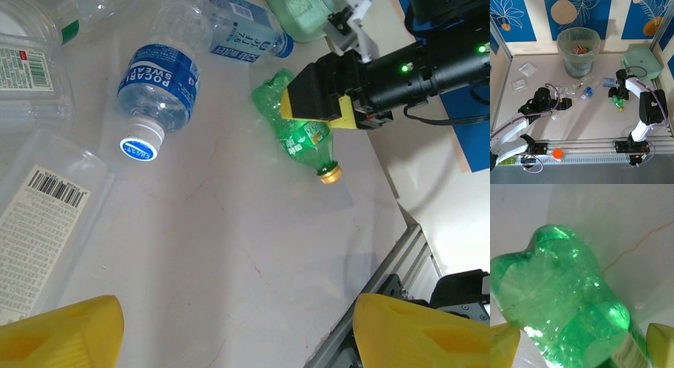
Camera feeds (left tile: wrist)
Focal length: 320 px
Prompt: Is it an upward or downward move in the gripper's image to point at the blue-labelled bottle at pixel x=158, y=89? Tell me briefly.
Response: I'd say up.

Prompt: Should you shift left or right to be lined up with the blue-labelled bottle at pixel x=158, y=89? Tell me briefly.
Response: I'd say left.

Prompt: Would the gripper still be short of the blue-labelled bottle at pixel x=158, y=89 after advancing 10 inches in the direction it points?
Response: Nope

